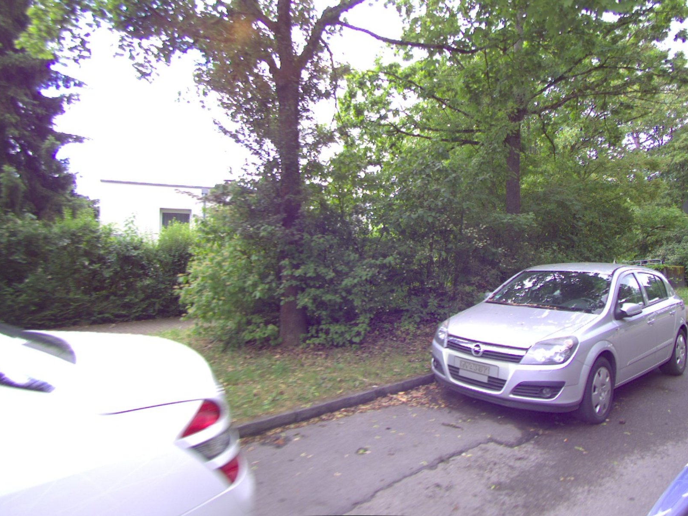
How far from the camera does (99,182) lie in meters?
16.2

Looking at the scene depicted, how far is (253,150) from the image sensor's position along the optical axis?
21.0ft

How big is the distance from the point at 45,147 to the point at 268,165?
20.4 feet

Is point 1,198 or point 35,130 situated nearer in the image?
point 1,198

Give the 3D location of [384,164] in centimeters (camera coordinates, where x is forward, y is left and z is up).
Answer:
(852, -81, 180)

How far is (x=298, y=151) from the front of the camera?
5.77m

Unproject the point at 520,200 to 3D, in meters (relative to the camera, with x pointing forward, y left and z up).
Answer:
(10.87, -4.56, 1.43)

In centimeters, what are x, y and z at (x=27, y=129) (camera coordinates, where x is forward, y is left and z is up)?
(1032, 748, 293)

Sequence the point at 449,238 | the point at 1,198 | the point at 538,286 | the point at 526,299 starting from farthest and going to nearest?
1. the point at 1,198
2. the point at 449,238
3. the point at 538,286
4. the point at 526,299

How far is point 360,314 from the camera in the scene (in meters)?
7.07

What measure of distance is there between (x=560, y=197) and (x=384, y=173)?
4401 millimetres

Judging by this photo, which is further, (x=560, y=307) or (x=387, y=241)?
(x=387, y=241)

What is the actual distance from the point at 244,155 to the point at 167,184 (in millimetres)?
11711

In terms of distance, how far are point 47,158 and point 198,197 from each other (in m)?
5.92

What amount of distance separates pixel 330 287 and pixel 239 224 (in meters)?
1.71

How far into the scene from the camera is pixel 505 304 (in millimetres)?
4909

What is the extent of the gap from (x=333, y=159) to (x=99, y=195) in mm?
13032

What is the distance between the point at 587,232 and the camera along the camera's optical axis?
1046 cm

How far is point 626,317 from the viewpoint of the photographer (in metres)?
4.32

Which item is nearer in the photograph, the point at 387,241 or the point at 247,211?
the point at 247,211

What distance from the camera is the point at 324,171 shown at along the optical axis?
716 centimetres

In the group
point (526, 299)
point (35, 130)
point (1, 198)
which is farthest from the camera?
point (35, 130)

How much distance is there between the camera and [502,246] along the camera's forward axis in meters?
8.09
